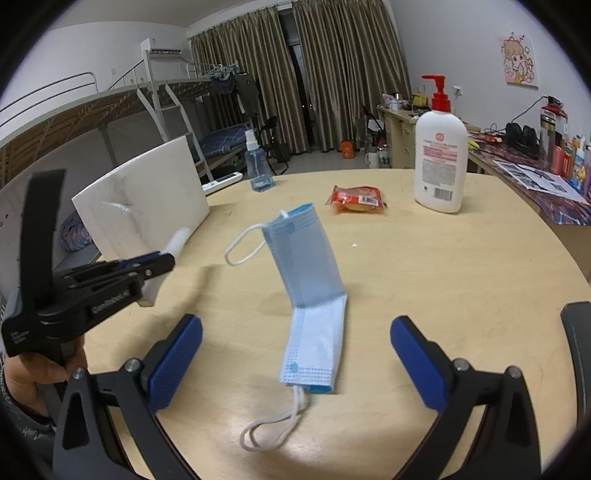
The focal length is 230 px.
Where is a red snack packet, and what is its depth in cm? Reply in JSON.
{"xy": [357, 199], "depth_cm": 30.1}
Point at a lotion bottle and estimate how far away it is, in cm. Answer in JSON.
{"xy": [440, 163], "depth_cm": 23.7}
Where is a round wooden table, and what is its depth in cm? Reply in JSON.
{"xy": [443, 281], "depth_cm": 18.9}
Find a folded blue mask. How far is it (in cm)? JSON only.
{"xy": [314, 295], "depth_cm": 18.1}
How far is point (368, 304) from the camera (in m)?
0.19
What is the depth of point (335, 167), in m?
2.68
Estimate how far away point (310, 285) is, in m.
0.17
